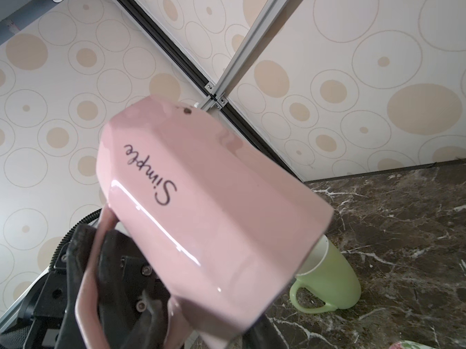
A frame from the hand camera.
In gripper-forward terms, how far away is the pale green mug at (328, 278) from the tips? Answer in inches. 7.4
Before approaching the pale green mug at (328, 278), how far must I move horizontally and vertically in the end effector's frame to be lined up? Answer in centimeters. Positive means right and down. [19.4, 20.0]
